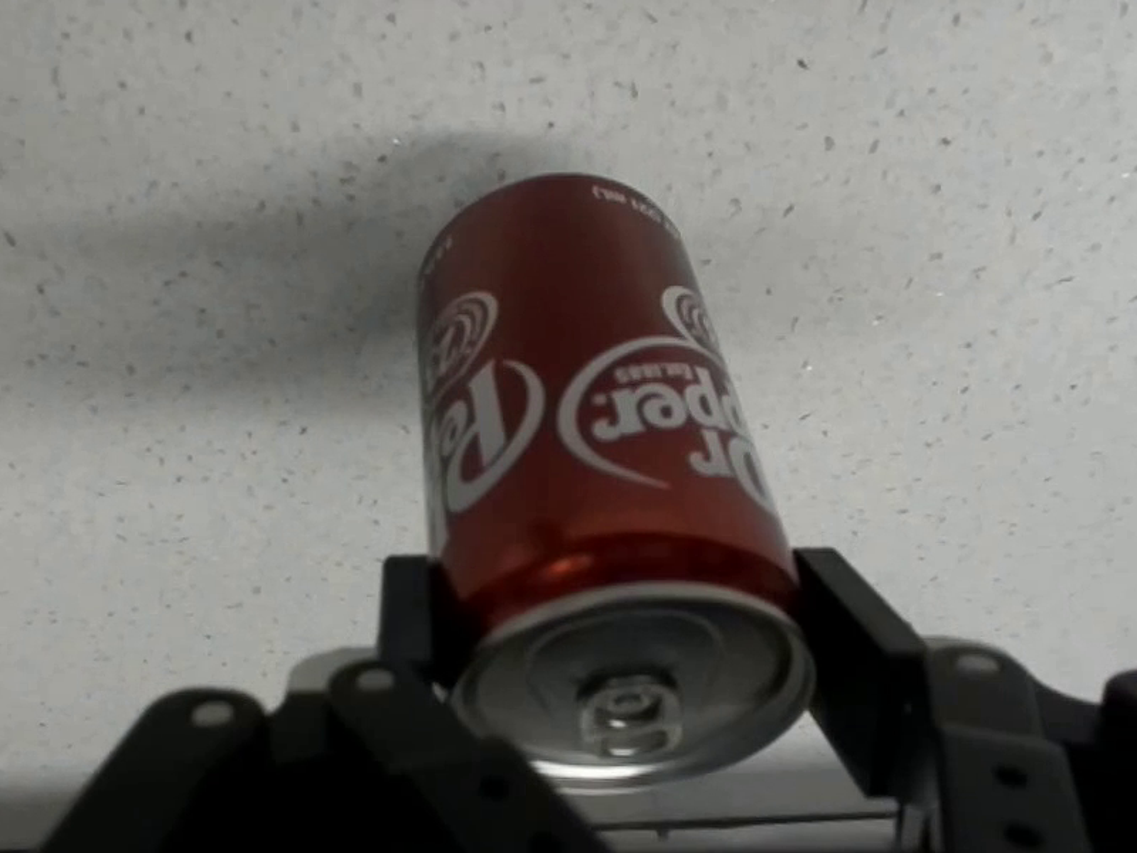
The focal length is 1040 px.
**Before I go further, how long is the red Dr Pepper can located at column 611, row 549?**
11.3 cm

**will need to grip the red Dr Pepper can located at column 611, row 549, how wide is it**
5.2 cm

